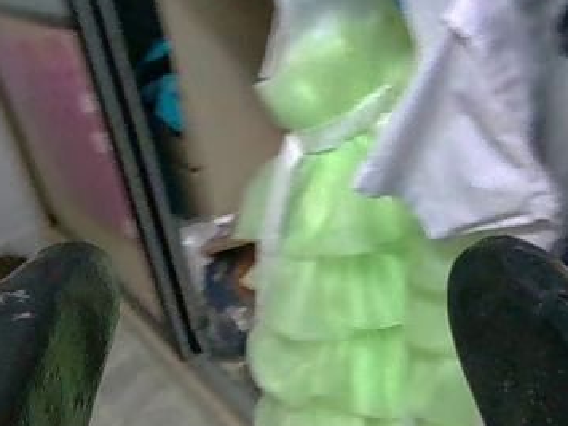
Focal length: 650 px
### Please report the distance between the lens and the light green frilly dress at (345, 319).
Close to 29.4 inches.

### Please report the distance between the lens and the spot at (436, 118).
Close to 21.3 inches.

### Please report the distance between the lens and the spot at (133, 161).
Close to 37.9 inches.

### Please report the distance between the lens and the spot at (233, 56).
Close to 38.0 inches.

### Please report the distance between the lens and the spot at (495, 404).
Close to 3.5 inches.

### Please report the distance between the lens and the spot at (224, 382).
Close to 42.3 inches.

